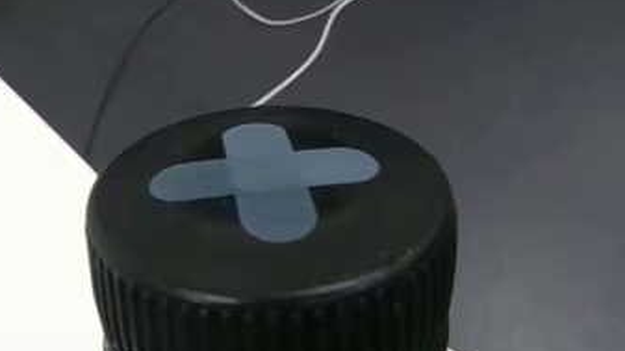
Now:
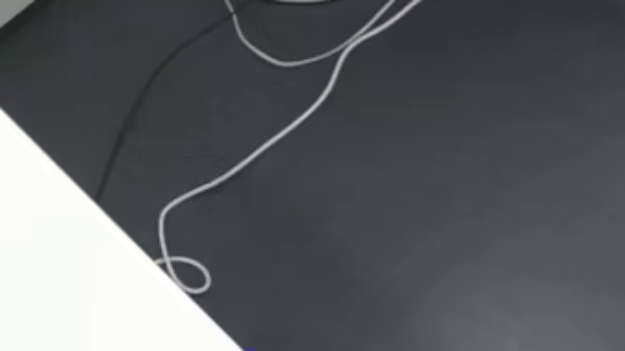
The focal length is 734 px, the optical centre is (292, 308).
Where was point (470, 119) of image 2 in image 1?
[460, 80]
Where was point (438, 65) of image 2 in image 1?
[429, 25]
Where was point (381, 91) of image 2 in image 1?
[371, 51]
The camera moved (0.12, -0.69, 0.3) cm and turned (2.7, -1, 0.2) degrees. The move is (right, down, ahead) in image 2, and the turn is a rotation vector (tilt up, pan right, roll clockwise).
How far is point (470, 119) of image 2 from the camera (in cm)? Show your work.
In image 1: (460, 80)
Lens distortion: small
Without the rotation = (460, 80) rotated by (-2.7, 1, -0.2) degrees = (470, 116)
Shift in y = 116 - 119 = -3 px, too small to triangulate
Estimated depth ≈ 145.0 cm
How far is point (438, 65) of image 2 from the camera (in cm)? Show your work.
In image 1: (429, 25)
Lens distortion: small
Without the rotation = (429, 25) rotated by (-2.7, 1, -0.2) degrees = (439, 63)
Shift in y = 63 - 65 = -2 px, too small to triangulate
Estimated depth ≈ 151.1 cm
